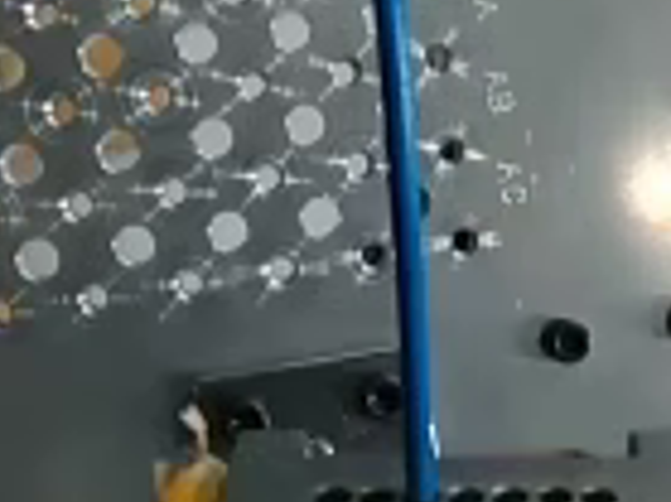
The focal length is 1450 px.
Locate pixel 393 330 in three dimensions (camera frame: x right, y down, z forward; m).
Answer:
(0.013, 0.017, 0.315)

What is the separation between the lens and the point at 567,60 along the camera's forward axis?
31.5 cm

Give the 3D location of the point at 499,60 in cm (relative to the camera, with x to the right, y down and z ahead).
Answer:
(3.6, -4.1, 31.4)

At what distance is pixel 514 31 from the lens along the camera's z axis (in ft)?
1.029

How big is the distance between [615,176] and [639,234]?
0.55 inches

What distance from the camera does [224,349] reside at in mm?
314

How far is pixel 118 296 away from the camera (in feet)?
1.026

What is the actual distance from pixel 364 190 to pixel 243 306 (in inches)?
1.42

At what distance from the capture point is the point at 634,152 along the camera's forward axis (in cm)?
31.7

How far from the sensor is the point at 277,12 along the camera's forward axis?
1.020 feet

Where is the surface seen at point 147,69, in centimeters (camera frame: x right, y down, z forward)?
(-3.9, -3.8, 31.0)

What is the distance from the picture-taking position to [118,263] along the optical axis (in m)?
0.312

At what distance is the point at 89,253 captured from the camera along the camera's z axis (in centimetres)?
31.2

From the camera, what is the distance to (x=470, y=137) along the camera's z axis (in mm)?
314
